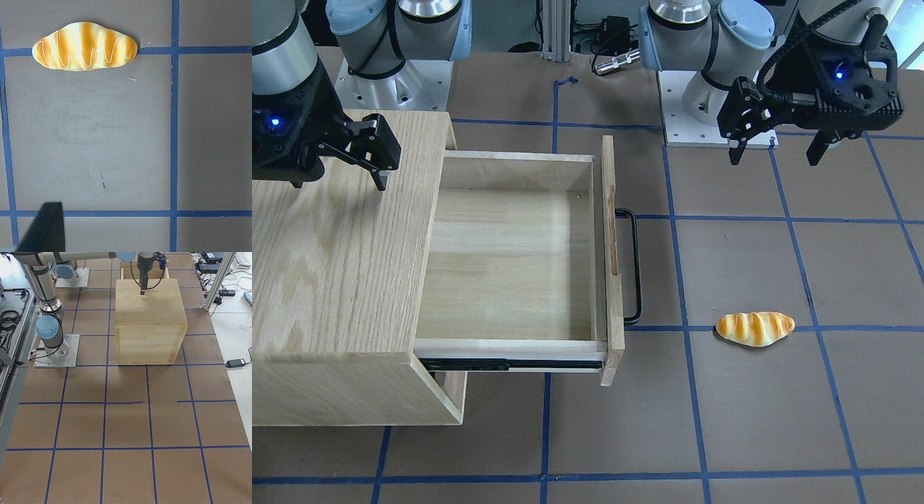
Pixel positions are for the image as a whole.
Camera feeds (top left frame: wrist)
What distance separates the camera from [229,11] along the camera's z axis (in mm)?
476

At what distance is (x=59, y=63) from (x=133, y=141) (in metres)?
0.147

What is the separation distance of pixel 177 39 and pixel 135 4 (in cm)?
7.2

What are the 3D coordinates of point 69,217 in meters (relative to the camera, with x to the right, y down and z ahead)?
(-0.083, 0.136, 0.567)

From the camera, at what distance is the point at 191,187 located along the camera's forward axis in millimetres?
539

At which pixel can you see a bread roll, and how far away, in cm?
[85, 45], 47.5 cm

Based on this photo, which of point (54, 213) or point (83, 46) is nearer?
point (54, 213)

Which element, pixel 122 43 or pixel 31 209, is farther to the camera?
pixel 31 209

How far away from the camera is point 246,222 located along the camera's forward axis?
54.5 centimetres

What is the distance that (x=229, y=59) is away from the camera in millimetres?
490

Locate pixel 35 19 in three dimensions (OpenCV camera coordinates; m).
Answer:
(-0.119, -0.141, 0.500)

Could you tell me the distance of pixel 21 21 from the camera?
503 mm

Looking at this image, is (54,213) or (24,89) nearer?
(54,213)

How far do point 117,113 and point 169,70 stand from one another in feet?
0.307

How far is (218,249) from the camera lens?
55.9 cm

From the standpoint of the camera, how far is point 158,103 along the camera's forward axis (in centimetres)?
51.3

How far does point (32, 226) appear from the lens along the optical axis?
0.408ft

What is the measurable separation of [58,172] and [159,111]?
171 mm
